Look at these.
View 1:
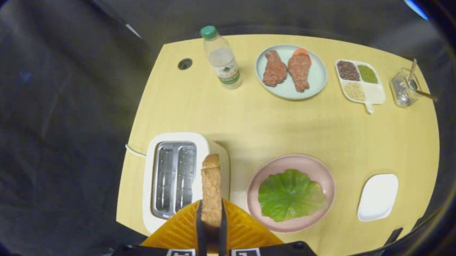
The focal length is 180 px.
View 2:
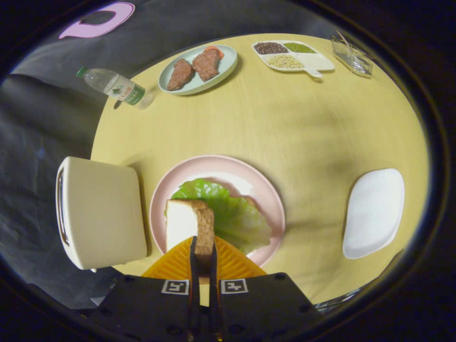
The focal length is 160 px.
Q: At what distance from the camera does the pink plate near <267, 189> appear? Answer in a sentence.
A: From the lens, the pink plate near <267, 189> is about 192mm away.
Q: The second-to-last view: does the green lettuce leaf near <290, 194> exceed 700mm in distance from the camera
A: No
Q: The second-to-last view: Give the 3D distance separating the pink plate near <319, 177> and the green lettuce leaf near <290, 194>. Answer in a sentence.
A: Taking depth into account, the pink plate near <319, 177> and the green lettuce leaf near <290, 194> are 83mm apart.
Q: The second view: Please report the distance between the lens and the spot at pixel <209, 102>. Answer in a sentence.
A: Relative to the camera, the spot at pixel <209, 102> sits at a depth of 278mm.
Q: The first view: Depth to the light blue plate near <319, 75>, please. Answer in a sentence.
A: The z-distance from the camera to the light blue plate near <319, 75> is 441mm.
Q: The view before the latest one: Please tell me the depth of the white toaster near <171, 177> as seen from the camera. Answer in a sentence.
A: The white toaster near <171, 177> sits 274mm from the camera.
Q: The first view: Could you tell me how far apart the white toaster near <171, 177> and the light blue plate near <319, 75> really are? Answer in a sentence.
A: Measured in 3D, the distance from the white toaster near <171, 177> to the light blue plate near <319, 75> is 480mm.
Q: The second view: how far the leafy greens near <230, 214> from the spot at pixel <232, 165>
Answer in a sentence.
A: From the leafy greens near <230, 214> to the spot at pixel <232, 165> it is 74mm.
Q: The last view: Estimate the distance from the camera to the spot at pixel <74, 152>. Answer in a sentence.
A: The picture puts the spot at pixel <74, 152> at a depth of 447mm.
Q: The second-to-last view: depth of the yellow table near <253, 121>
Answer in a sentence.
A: Relative to the camera, the yellow table near <253, 121> sits at a depth of 453mm.
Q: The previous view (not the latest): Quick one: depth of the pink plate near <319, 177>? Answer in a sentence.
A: The pink plate near <319, 177> has a depth from the camera of 356mm.
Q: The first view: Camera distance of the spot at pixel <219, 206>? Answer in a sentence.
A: The range from the camera to the spot at pixel <219, 206> is 111mm.
